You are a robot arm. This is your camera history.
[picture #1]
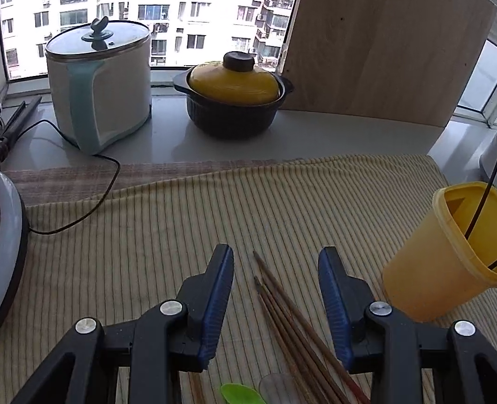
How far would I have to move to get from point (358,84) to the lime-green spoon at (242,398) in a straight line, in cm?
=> 58.2
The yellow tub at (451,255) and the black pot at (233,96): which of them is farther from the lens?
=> black pot
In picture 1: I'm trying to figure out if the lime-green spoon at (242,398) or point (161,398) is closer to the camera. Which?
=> point (161,398)
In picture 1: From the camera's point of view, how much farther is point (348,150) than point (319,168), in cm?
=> 6.8
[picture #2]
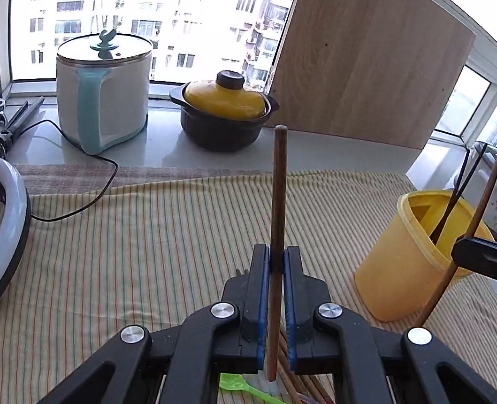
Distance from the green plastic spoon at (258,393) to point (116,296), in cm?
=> 17.1
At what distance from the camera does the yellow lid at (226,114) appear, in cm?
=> 44.6
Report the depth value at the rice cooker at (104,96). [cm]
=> 34.6
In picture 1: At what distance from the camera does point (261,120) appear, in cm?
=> 43.3
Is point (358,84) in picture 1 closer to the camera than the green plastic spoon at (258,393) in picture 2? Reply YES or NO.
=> NO
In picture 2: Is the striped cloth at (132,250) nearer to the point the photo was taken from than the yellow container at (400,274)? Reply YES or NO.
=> NO
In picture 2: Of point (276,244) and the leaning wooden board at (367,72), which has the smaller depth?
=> point (276,244)
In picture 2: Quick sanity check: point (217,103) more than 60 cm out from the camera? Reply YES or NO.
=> NO
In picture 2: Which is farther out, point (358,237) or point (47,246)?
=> point (358,237)
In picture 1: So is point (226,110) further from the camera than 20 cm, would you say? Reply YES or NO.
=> YES
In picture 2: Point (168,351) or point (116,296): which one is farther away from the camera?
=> point (116,296)
